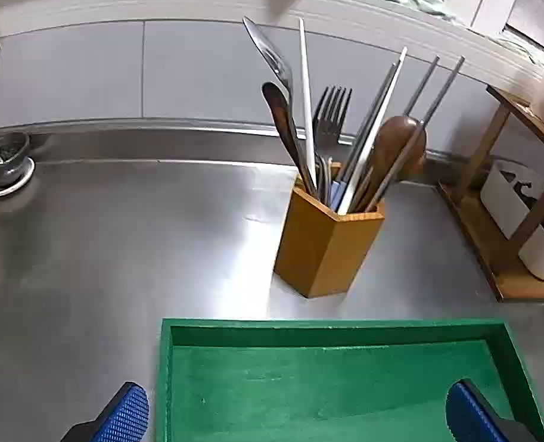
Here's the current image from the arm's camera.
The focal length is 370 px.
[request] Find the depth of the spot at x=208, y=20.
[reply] ~14.8 in
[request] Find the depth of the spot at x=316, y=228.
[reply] ~11.7 in
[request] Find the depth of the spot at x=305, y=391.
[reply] ~10.2 in
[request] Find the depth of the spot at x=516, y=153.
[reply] ~21.0 in
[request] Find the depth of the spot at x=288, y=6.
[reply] ~14.7 in
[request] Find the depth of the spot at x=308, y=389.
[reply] ~10.3 in
